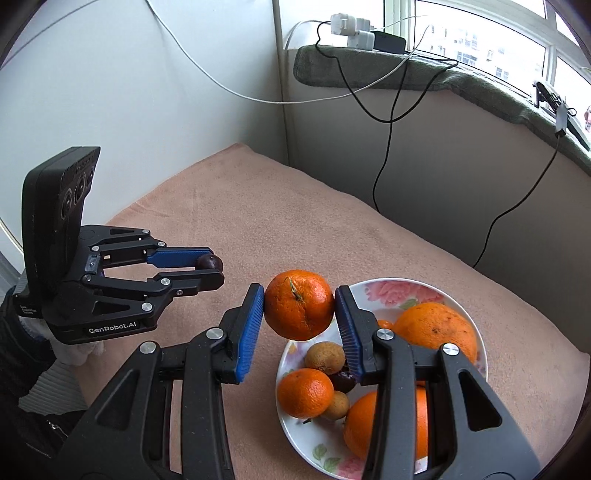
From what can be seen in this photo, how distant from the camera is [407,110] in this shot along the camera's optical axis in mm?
288

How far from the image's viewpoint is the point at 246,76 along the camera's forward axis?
36.6cm

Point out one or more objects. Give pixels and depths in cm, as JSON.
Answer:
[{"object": "floral plate", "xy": [384, 290], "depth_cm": 18.6}, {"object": "plum", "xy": [209, 263], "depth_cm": 17.6}, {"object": "small tangerine", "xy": [305, 393], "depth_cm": 11.0}, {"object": "large orange", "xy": [436, 329], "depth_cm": 11.7}]

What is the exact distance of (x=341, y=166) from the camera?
18.18 inches

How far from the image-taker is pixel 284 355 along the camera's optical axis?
0.151 m

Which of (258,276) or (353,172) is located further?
(353,172)

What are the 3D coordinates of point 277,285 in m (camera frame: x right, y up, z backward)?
(-0.010, -0.027, -0.117)

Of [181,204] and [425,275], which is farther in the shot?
[181,204]

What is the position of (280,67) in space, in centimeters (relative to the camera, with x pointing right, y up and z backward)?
(-3.6, 36.4, -40.2)

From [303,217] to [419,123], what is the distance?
236 mm

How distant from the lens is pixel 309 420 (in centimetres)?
12.0

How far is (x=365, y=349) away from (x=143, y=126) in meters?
0.405

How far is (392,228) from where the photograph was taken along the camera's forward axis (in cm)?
26.7

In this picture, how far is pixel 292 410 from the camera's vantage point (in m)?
0.108

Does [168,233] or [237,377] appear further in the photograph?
[168,233]

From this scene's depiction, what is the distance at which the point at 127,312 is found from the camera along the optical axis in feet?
0.330

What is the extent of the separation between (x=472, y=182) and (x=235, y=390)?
40.7cm

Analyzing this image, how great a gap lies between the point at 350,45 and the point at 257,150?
31.3cm
